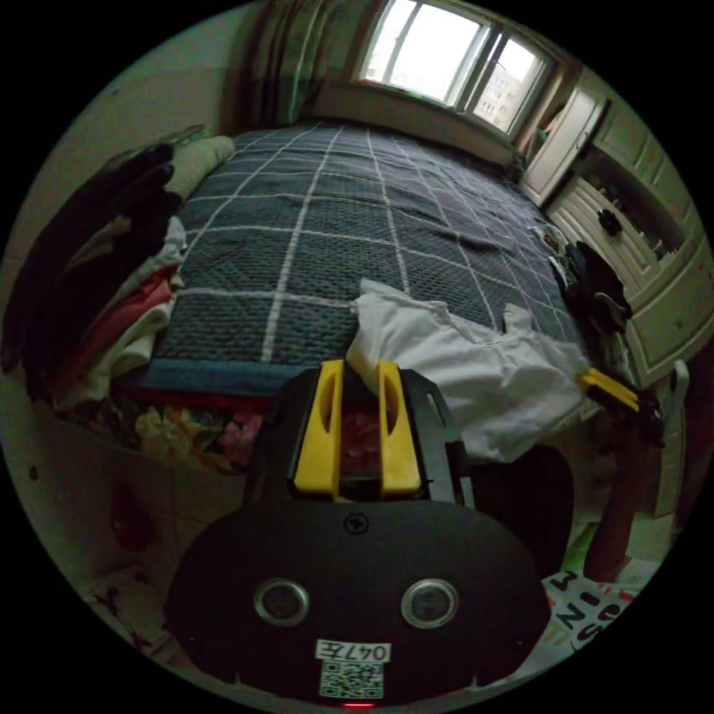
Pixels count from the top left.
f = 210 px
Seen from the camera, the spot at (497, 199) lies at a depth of 81.3 centimetres.
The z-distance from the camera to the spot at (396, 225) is 38.8 centimetres.
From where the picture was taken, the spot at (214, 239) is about 27.2 centimetres away.
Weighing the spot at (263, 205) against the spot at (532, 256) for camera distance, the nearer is the spot at (263, 205).
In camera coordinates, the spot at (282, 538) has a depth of 4.1 centimetres.
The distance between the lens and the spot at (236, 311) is 22.8 centimetres.
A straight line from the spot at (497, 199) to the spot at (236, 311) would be 138.8 centimetres long.
